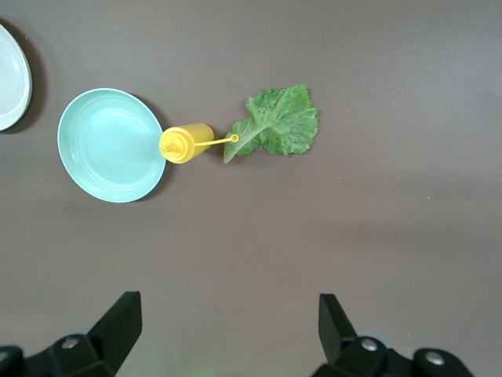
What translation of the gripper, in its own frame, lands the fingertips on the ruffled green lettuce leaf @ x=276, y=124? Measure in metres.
Right: 0.052 m / up: 0.126 m / forward: 0.345 m.
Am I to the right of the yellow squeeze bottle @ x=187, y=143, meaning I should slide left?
Yes.
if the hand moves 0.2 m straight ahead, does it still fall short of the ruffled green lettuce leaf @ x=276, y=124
Yes.
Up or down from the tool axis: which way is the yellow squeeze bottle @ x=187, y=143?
Up.
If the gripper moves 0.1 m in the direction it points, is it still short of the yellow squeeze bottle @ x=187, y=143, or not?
Yes.
